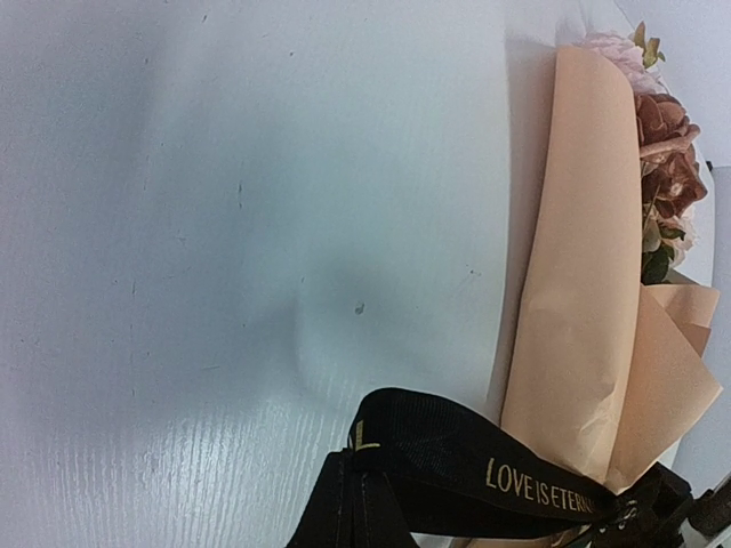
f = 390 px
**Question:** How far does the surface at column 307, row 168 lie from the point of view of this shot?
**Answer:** roughly 13.5 cm

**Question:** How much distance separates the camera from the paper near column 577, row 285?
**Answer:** roughly 16.2 cm

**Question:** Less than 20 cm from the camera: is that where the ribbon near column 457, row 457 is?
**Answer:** yes

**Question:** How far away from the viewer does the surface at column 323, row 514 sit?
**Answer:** roughly 6.3 cm

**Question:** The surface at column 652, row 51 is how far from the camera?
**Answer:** roughly 20.1 cm

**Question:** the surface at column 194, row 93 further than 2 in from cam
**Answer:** yes

